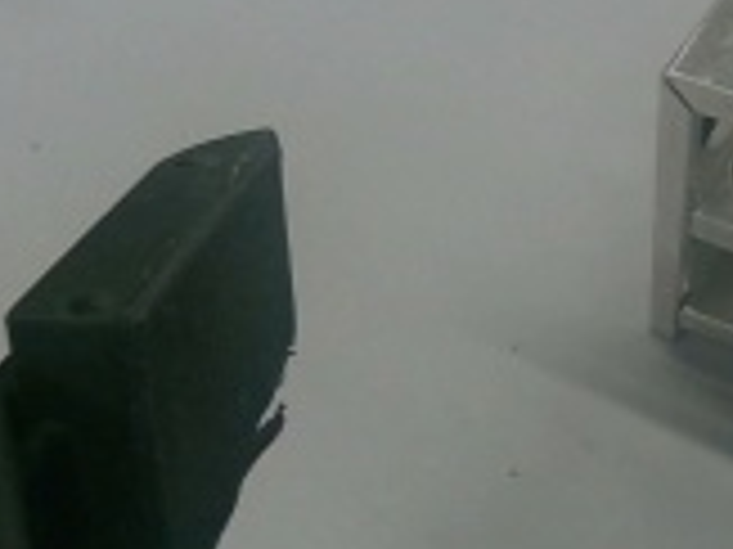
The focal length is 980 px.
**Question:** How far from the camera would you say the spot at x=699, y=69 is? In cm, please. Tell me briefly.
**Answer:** It's about 14.4 cm away.

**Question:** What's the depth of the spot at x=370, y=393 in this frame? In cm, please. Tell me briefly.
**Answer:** 20.6 cm from the camera.

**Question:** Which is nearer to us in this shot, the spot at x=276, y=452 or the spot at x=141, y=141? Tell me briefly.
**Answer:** the spot at x=276, y=452

